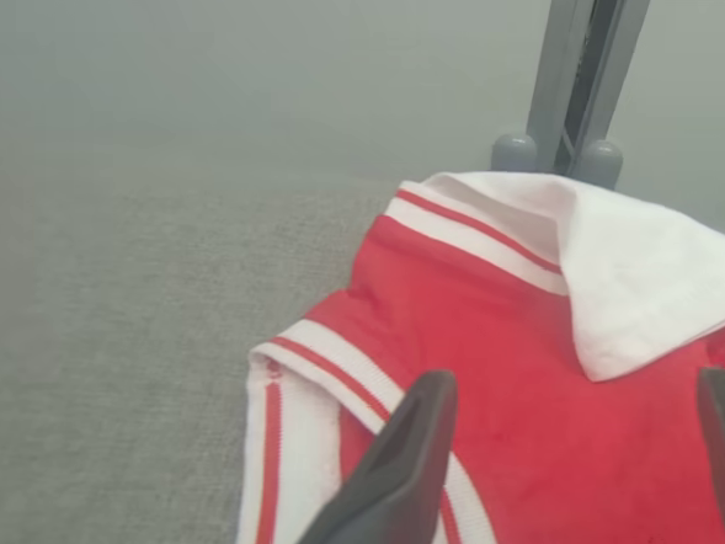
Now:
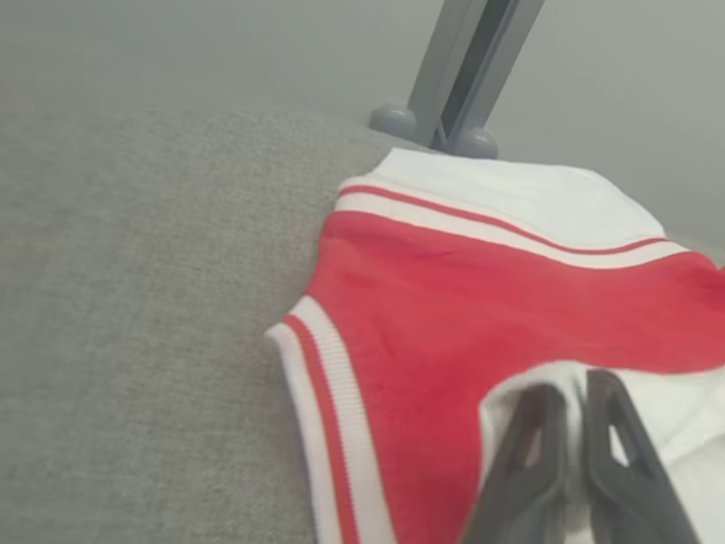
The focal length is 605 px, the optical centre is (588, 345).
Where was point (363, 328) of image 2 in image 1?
moved
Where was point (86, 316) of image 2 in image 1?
[165, 509]
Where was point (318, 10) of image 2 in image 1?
[429, 55]
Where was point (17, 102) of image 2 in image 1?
[120, 268]
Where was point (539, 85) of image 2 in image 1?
[660, 81]
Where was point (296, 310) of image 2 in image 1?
moved
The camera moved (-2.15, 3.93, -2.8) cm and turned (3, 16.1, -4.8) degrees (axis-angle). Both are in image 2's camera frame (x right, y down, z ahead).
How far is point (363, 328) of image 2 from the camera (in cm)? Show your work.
In image 1: it moved, so can't triangulate
Estimated depth ≈ 15.6 cm
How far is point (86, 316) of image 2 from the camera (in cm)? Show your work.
In image 1: (165, 509)
Lens distortion: too large to triangulate
Estimated depth ≈ 12.6 cm
